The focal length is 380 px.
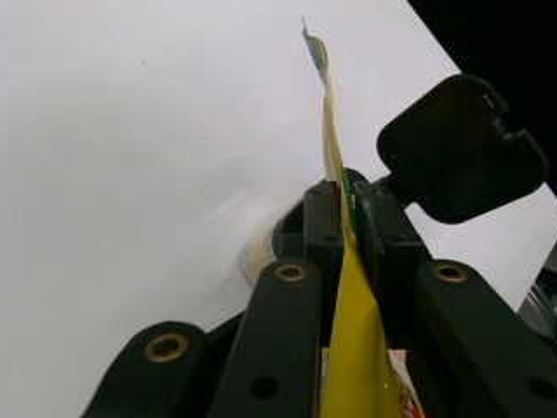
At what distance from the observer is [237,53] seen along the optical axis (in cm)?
31.6

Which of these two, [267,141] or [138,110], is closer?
[138,110]

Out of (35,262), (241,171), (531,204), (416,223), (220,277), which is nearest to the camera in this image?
(35,262)

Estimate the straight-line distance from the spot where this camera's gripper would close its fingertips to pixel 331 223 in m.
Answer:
0.01

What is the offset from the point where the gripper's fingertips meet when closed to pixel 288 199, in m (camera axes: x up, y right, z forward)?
(0.014, -0.011, 0.184)

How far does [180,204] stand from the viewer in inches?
10.40

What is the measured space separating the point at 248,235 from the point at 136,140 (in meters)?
0.10

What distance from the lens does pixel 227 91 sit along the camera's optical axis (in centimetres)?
30.2

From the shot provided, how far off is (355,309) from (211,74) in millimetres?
264

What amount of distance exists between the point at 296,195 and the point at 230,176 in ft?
0.18

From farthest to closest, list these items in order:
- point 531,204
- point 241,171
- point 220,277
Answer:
point 531,204, point 241,171, point 220,277

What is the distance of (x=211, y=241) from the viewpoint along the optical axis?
0.27 m

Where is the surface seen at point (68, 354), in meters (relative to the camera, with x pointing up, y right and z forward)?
(-0.081, -0.117, 0.218)

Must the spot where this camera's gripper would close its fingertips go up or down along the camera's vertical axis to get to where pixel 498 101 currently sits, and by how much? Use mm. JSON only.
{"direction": "up", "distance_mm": 58}

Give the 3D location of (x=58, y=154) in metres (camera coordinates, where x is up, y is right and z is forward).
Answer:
(0.034, -0.137, 0.245)

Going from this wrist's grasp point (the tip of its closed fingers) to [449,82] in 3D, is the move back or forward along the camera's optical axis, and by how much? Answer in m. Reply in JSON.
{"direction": "forward", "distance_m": 0.068}

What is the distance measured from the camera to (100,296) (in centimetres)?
23.2

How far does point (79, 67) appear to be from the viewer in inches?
10.42

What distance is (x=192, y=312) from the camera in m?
0.25

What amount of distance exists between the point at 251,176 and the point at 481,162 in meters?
0.16

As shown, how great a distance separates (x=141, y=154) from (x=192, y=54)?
0.309 ft

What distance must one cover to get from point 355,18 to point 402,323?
0.38m

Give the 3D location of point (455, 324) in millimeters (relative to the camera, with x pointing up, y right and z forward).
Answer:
(-19, 29, 59)

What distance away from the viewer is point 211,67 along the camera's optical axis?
0.30 metres

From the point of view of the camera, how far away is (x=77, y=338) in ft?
0.73

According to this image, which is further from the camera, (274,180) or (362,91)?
(362,91)

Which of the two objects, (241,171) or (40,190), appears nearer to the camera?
(40,190)
